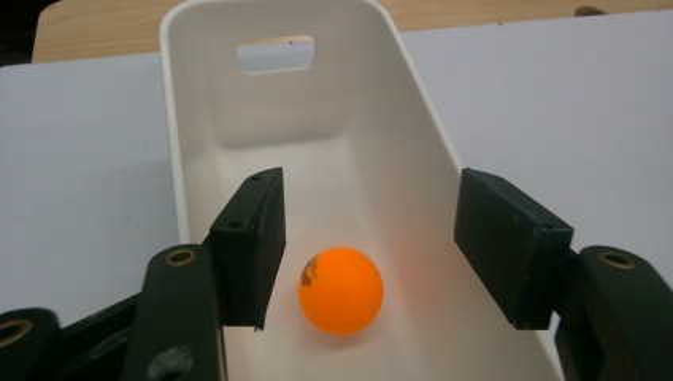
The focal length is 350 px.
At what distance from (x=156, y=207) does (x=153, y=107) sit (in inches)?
3.11

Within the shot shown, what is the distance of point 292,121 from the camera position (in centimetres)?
22.0

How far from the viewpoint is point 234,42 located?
16.9 centimetres

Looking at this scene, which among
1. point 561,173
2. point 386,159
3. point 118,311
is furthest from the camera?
point 561,173

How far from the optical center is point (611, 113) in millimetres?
290

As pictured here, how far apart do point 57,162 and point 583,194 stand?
357mm

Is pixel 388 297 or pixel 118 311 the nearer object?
pixel 118 311

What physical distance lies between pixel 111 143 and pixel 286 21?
0.148 m

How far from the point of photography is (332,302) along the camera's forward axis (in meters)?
0.162

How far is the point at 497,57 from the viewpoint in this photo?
308 millimetres

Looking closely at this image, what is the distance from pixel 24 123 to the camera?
229 millimetres

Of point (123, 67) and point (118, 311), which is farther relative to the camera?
point (123, 67)

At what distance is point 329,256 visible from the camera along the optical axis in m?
0.168

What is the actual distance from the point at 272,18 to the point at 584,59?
1.016ft

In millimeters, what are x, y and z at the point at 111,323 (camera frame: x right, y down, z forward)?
(-41, 24, 62)

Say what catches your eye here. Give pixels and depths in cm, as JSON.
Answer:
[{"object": "orange ball", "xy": [342, 289], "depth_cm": 16.3}, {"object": "long white bin", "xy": [197, 96], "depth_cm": 18.0}]

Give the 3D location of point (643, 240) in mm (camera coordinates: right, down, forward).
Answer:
(210, 34, 234)

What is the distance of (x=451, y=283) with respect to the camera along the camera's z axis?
148 millimetres
